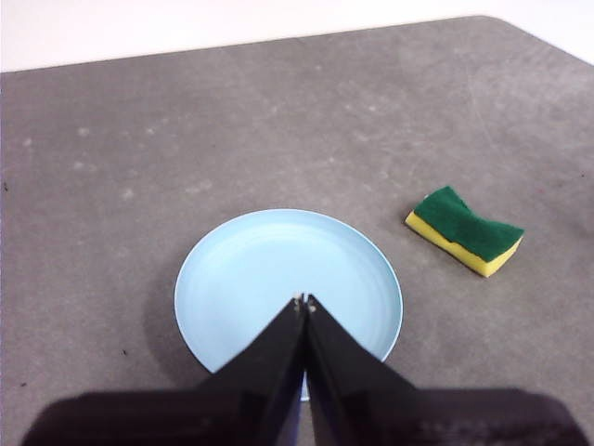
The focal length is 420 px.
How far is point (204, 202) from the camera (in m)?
0.48
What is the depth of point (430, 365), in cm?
36.6
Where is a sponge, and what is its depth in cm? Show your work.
Pixel: (484, 243)
Edge pixels: (420, 204), (509, 256)
Size in the image = √((509 - 420)² + (256 - 204)²) = 103 px
Actual size ≈ 10.5 cm
Distance from the camera = focal length · actual size / size in the image = 420 · 10.5 / 103 = 42.8 cm
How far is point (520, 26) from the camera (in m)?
1.03
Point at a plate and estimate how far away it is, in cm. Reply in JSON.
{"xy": [263, 257], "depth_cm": 42.3}
